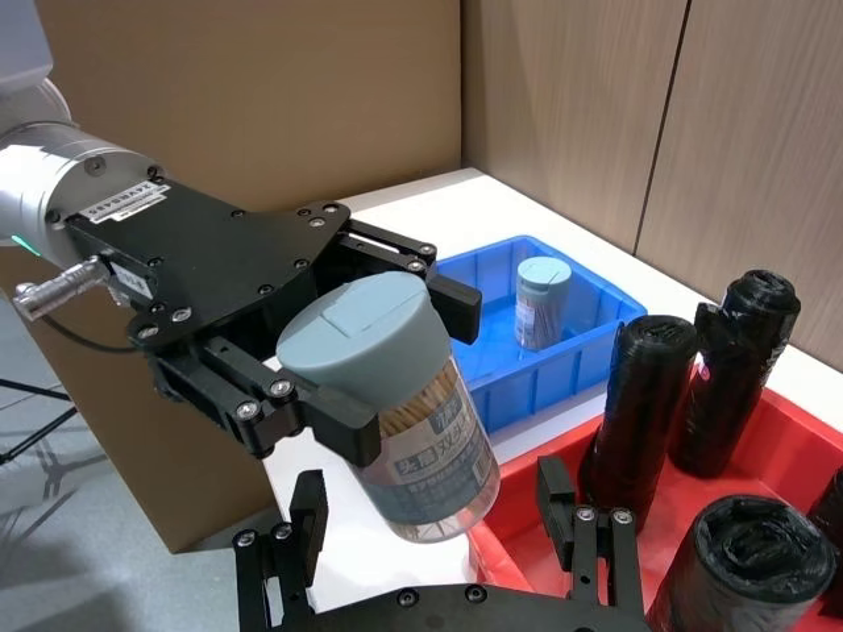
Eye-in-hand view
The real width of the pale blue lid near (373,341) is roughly 4.3 cm.
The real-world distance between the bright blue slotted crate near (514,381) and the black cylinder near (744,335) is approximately 16.1 cm.
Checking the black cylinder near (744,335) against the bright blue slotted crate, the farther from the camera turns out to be the bright blue slotted crate.
